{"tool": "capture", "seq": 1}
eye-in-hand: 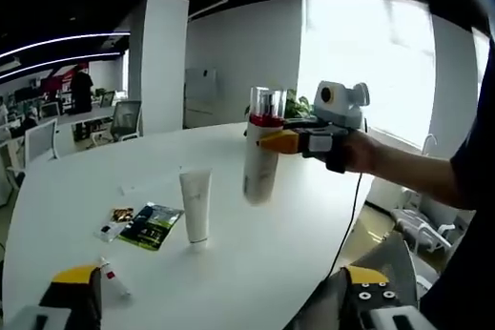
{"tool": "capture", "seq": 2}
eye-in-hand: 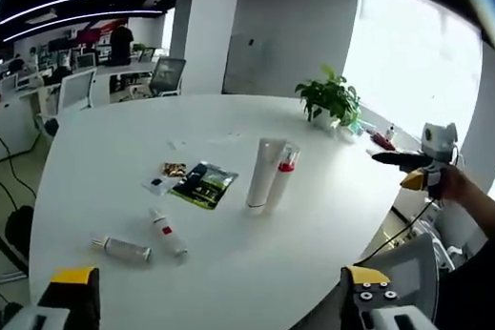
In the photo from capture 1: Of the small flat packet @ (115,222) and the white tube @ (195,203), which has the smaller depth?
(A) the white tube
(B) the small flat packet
(A) the white tube
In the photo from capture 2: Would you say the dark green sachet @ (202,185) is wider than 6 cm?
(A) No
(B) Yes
(B) Yes
